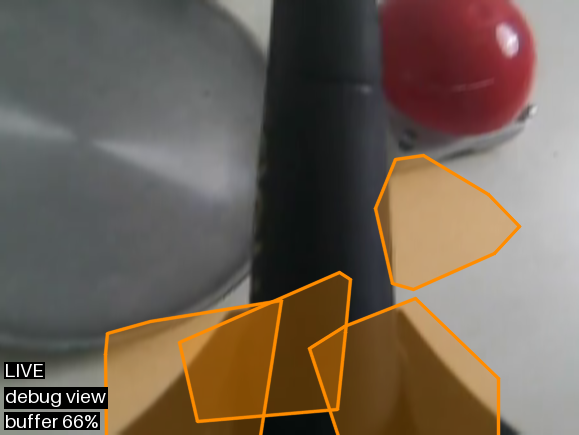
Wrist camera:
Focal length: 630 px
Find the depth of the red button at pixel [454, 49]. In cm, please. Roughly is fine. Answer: Approximately 29 centimetres
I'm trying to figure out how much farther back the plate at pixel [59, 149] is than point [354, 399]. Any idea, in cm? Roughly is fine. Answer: Approximately 22 centimetres
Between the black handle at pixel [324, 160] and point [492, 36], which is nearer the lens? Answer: The black handle at pixel [324, 160]
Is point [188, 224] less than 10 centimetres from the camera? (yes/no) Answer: No
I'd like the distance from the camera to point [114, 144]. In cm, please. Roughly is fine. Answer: Approximately 31 centimetres
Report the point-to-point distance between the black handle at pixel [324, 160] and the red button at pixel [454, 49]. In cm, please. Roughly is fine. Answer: Approximately 22 centimetres
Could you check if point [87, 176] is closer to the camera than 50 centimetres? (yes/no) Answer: Yes
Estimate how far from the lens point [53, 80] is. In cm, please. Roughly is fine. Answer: Approximately 32 centimetres
